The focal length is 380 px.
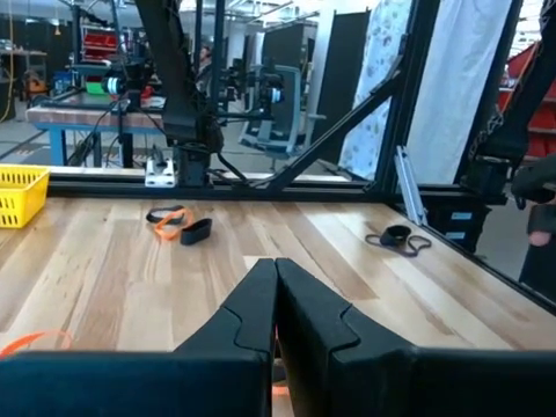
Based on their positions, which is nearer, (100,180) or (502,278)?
(502,278)

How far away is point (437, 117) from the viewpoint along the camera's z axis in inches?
105.64

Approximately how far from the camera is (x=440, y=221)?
0.779 meters

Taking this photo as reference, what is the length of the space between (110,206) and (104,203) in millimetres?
20

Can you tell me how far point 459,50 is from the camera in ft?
8.255

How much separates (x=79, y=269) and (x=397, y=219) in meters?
0.505

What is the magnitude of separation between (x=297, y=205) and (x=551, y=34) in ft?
1.641

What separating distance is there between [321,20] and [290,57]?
1.537ft

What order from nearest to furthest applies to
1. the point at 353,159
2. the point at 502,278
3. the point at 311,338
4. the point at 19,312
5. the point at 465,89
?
the point at 311,338
the point at 19,312
the point at 502,278
the point at 465,89
the point at 353,159

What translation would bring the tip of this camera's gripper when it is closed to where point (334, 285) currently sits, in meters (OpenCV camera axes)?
(0.062, 0.067, 0.319)

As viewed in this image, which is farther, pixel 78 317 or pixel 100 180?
pixel 100 180

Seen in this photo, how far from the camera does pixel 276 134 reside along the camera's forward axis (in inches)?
126.06

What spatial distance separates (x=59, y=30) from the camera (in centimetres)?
434.7

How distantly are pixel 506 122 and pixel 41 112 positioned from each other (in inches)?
61.36

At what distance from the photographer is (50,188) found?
0.568 metres

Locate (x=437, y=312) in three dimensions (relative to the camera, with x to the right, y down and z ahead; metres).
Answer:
(0.164, 0.108, 0.403)

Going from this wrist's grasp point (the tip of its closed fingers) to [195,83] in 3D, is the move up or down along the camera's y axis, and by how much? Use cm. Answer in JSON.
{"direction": "up", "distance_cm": 20.4}

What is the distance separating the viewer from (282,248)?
49.9 cm

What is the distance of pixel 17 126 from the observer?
442.7 cm

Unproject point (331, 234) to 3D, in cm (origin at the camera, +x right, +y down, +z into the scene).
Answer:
(7.9, 3.9, 56.7)

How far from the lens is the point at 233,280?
40.8 cm

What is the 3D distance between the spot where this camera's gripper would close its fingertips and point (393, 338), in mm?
50

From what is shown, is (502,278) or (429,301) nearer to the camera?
(429,301)

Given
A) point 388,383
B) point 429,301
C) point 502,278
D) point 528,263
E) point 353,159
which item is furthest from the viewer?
point 353,159

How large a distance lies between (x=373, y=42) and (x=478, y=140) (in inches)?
109.55

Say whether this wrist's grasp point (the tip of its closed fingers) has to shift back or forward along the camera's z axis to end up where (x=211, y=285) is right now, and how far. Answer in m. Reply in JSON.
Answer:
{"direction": "forward", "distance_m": 0.284}

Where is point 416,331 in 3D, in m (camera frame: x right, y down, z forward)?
(0.131, 0.117, 0.367)
